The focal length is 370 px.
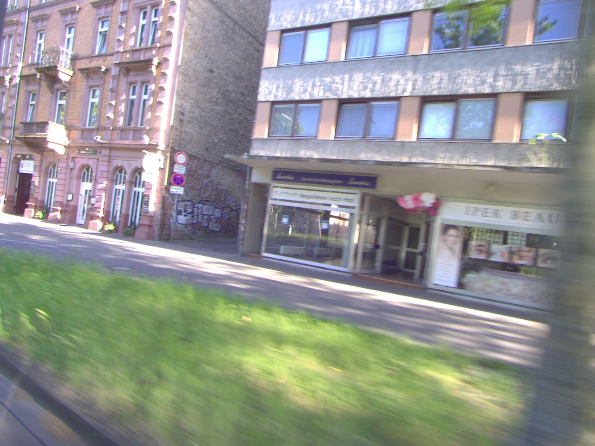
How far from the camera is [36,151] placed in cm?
2227

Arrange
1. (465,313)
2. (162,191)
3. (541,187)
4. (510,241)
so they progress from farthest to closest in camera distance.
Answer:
(510,241) → (162,191) → (541,187) → (465,313)

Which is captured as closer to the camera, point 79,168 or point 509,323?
point 509,323

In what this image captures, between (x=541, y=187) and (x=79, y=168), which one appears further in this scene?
(x=79, y=168)

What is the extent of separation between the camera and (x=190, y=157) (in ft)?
60.7

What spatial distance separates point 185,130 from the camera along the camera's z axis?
18.2 metres

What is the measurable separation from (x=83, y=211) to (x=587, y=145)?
2377 cm

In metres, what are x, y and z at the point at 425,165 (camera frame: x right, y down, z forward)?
(3.56, -1.53, 10.10)

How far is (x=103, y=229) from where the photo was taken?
19.3 m

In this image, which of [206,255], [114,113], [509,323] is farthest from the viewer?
[114,113]

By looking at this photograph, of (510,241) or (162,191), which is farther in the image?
(510,241)

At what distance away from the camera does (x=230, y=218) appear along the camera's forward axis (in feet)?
70.8

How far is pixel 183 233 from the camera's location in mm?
18692

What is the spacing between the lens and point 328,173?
1339 centimetres

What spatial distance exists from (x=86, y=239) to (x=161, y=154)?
4.84 metres

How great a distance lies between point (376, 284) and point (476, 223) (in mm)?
3564

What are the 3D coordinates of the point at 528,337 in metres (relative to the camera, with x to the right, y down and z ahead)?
(4.73, 2.25, 7.21)

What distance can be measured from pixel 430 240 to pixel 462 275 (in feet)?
10.3

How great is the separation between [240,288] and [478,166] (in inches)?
268

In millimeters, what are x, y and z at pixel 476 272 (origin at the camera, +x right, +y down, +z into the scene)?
(6791, 1819, 13559)

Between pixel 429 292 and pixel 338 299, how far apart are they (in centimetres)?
405

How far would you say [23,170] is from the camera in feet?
79.0

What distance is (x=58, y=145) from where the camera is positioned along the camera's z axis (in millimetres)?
20864
